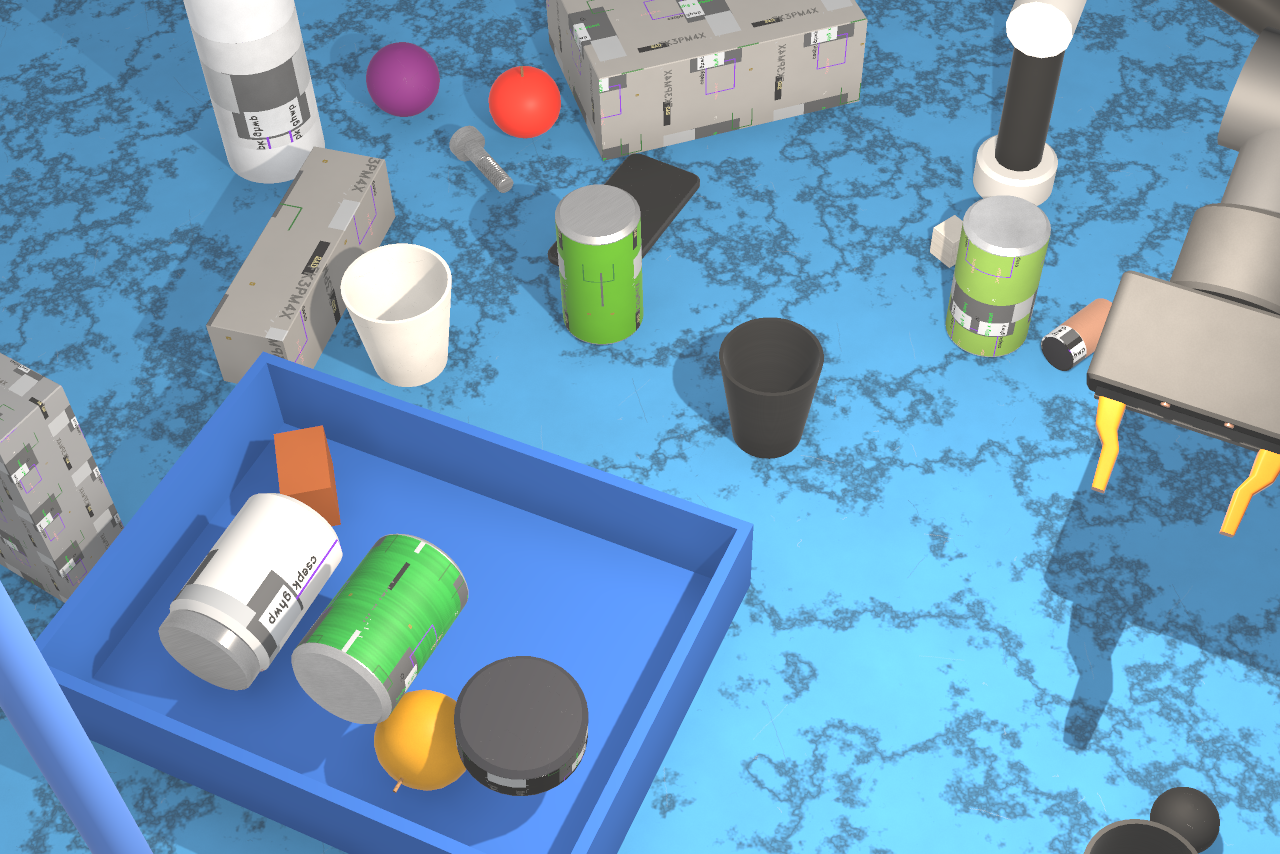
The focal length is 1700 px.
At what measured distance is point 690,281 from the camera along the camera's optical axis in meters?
1.428

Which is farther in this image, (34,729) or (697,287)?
(697,287)

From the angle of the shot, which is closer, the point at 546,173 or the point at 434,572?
the point at 434,572

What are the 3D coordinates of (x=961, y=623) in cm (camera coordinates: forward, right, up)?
(121.1, 22.9, -14.0)

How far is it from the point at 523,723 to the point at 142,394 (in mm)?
486

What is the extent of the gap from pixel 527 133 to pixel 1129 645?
0.689m

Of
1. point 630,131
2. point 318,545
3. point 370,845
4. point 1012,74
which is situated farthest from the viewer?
point 630,131

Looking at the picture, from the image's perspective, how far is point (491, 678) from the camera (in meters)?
1.087

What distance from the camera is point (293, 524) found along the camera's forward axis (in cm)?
118.1

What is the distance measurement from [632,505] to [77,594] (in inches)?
15.12

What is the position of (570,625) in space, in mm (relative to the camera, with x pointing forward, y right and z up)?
(1213, -50, -141)

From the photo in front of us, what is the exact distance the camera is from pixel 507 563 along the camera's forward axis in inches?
49.14

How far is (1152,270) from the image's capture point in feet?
4.674

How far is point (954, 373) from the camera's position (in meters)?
1.358

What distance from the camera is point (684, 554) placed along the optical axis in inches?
48.34

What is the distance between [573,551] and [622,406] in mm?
145

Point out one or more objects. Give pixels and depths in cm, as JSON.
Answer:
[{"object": "ball", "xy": [1188, 815], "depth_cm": 107.0}, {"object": "battery", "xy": [1076, 336], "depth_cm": 133.7}]

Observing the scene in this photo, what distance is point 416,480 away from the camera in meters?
1.298
